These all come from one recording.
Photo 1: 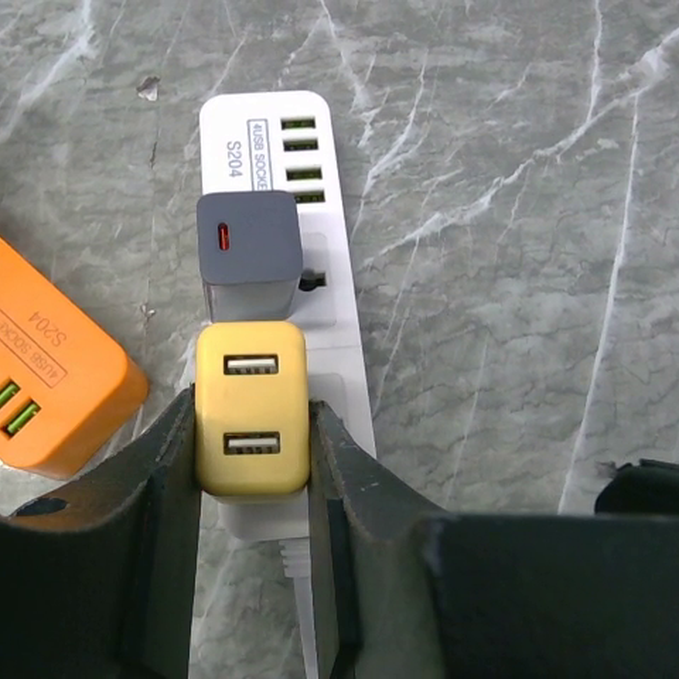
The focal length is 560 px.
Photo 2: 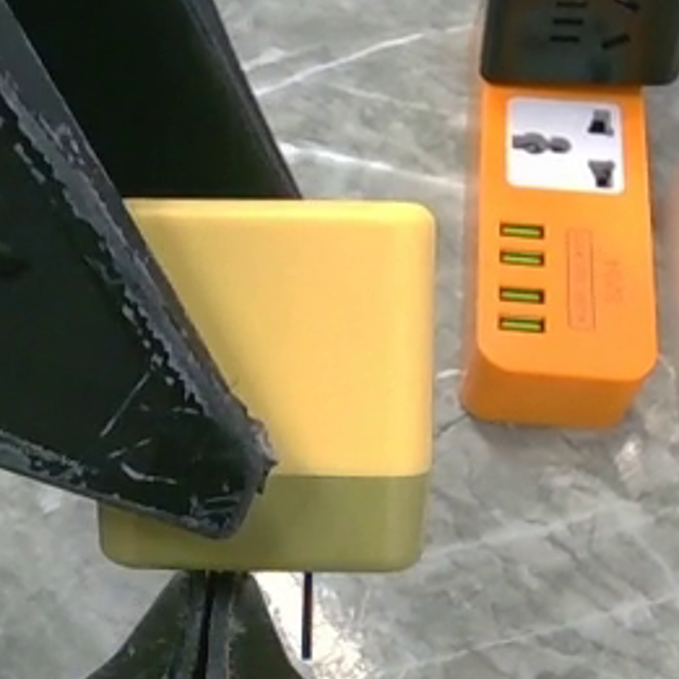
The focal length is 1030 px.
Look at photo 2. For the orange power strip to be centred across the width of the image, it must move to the left.
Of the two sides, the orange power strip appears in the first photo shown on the left.
